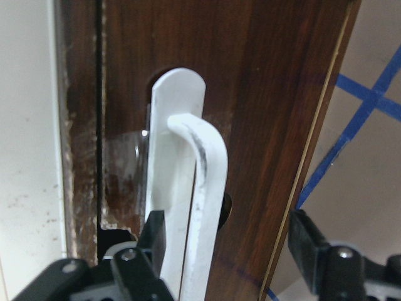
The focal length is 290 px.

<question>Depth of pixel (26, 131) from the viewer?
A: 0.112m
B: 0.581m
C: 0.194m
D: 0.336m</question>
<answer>A</answer>
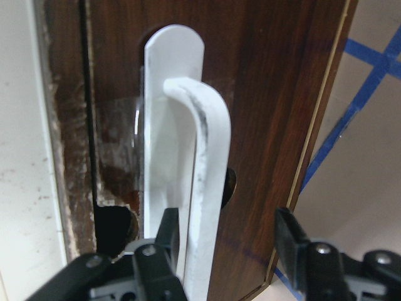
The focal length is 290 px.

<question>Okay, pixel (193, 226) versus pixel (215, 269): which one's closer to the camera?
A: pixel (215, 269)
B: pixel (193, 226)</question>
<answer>B</answer>
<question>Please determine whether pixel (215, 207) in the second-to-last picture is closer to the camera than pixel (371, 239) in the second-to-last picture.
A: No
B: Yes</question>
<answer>B</answer>
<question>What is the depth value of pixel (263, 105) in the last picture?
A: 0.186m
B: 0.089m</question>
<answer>A</answer>
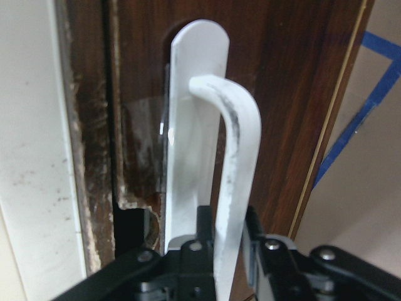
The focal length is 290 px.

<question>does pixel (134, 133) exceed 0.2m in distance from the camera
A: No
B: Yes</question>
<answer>A</answer>
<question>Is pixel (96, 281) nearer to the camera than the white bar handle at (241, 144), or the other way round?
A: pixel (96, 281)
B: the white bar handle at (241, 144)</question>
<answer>A</answer>
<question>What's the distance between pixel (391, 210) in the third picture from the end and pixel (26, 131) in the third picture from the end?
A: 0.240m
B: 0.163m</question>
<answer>A</answer>
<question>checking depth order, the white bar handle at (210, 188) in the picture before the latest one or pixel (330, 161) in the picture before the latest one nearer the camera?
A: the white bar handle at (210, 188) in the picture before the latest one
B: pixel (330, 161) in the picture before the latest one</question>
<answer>A</answer>
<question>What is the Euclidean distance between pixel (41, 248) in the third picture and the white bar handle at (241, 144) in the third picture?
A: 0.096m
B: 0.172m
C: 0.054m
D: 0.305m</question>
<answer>A</answer>
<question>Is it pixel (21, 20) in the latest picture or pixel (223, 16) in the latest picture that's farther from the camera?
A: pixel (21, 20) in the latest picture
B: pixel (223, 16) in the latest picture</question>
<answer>B</answer>
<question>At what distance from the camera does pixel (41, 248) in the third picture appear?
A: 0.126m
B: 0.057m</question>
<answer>A</answer>
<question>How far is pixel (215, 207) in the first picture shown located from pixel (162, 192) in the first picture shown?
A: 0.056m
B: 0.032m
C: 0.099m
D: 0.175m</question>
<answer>B</answer>
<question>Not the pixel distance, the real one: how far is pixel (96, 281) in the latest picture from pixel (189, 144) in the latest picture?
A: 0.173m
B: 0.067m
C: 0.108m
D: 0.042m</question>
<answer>B</answer>
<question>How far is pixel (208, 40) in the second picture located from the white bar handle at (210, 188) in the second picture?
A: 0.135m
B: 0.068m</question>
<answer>B</answer>
